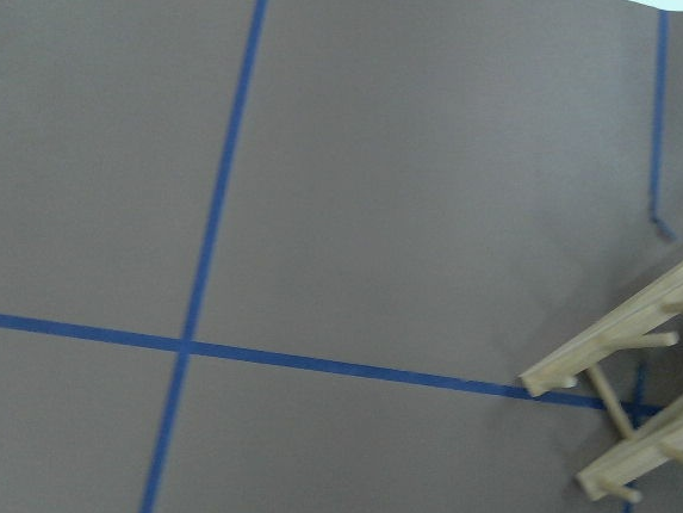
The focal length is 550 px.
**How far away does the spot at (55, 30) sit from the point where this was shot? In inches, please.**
18.8 in.

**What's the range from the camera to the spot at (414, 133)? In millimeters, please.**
500 mm.

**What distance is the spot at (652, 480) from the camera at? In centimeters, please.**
47.1 cm.

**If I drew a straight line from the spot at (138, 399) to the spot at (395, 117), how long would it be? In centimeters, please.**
32.1 cm.

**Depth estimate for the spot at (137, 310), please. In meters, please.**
0.446 m.

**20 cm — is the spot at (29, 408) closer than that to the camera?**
No.

